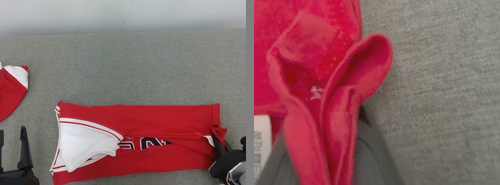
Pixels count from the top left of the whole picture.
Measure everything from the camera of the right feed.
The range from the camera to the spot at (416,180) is 0.09 m.
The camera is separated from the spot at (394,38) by 0.11 m.
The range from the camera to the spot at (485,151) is 0.09 m.
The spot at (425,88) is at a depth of 0.10 m.
